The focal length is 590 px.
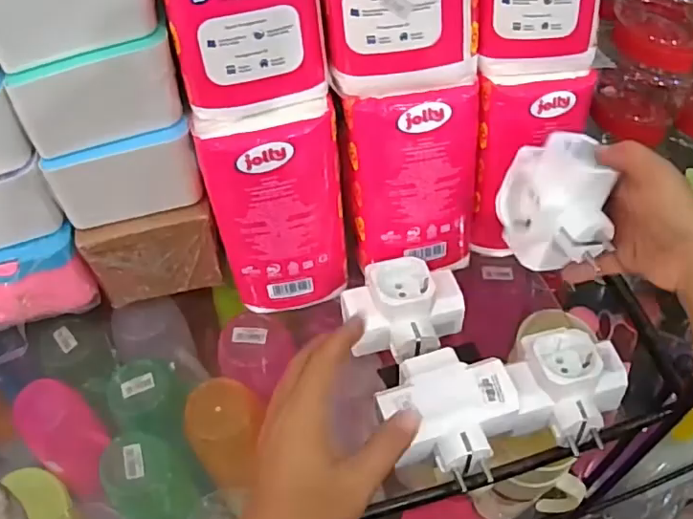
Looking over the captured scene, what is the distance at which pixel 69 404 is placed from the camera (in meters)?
0.467

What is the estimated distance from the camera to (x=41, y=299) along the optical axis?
44.1 centimetres

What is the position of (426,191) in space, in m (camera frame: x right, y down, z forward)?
(0.059, -0.051, 0.433)

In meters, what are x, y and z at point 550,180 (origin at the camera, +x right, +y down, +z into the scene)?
(0.129, -0.051, 0.355)

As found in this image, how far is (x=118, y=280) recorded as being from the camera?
18.24 inches

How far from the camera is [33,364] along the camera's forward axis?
1.667 feet

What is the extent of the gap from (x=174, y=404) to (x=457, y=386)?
247mm

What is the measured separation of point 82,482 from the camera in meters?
0.479

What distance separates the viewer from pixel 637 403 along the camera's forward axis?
0.411 metres

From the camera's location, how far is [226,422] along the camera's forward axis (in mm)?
463

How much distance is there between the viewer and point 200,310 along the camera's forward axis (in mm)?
564

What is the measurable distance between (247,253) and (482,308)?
236 mm

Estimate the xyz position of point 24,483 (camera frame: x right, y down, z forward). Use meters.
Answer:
(-0.325, 0.219, 0.495)

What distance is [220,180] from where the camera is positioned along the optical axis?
388 mm
